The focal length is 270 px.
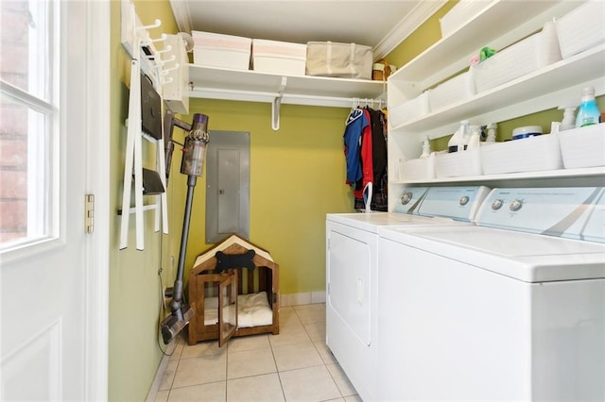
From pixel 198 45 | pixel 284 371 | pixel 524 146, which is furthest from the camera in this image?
pixel 198 45

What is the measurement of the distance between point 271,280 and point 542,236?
172cm

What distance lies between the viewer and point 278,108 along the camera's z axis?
2.48 meters

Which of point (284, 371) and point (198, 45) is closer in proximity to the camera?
point (284, 371)

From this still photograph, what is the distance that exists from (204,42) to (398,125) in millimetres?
1588

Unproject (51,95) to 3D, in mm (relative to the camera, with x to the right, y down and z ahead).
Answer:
(-652, -274, 696)

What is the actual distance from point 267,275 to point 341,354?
1.11m

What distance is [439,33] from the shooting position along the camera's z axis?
6.26ft

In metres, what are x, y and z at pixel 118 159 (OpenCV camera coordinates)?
(-0.69, -0.16, 1.00)

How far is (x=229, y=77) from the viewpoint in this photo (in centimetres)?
218

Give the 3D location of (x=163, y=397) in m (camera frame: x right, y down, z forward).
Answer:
(-0.76, 1.08, 1.46)

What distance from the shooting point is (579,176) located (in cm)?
107

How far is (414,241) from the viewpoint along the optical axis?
39.0 inches

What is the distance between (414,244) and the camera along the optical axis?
39.1 inches

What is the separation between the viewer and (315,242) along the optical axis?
9.05 feet

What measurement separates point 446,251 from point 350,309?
84 centimetres

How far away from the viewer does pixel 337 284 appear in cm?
170

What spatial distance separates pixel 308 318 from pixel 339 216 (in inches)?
47.2

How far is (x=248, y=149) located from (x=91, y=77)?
5.76ft

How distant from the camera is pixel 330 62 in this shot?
224cm

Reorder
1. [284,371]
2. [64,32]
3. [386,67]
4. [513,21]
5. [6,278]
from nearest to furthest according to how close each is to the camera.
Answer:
[6,278]
[64,32]
[513,21]
[284,371]
[386,67]

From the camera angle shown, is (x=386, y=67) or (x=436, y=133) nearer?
(x=436, y=133)

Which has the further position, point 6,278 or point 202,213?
point 202,213
